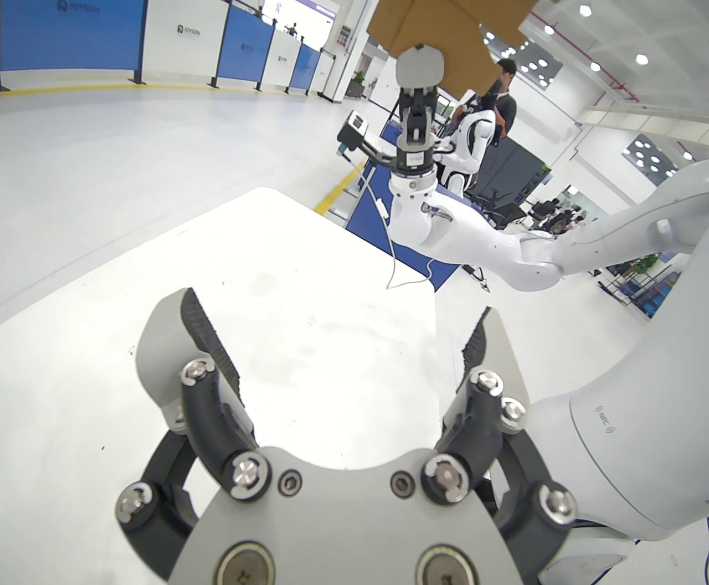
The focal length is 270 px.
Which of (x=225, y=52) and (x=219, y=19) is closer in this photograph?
(x=219, y=19)

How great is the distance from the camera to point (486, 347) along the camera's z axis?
95mm

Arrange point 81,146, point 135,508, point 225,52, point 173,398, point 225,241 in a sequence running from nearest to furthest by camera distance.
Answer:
point 135,508 → point 173,398 → point 225,241 → point 81,146 → point 225,52

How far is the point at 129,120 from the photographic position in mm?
2155

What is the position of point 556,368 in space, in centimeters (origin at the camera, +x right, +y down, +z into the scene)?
(210.5, 68.8, 254.4)

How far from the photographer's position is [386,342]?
541mm

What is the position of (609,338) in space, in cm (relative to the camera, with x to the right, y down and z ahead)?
(407.2, 59.6, 383.6)

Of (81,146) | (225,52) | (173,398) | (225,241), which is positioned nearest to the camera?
(173,398)

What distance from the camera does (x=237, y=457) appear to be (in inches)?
2.45

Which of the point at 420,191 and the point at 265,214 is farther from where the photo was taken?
the point at 265,214

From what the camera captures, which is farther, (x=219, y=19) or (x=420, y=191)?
(x=219, y=19)

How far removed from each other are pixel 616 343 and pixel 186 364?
5.69m

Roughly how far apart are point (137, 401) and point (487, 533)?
358 millimetres

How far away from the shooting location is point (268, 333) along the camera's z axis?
0.43 meters

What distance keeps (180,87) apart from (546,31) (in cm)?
704.7

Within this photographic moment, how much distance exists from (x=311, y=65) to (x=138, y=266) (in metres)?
7.24

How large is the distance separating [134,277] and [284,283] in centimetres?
24.5

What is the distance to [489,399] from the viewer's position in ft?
0.25

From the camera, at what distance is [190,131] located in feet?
8.25

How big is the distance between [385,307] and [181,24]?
14.640 ft

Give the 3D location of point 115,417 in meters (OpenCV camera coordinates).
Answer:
(-0.244, 0.126, 0.266)

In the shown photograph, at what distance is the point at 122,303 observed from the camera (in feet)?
1.16

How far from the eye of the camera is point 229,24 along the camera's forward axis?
3.40 metres
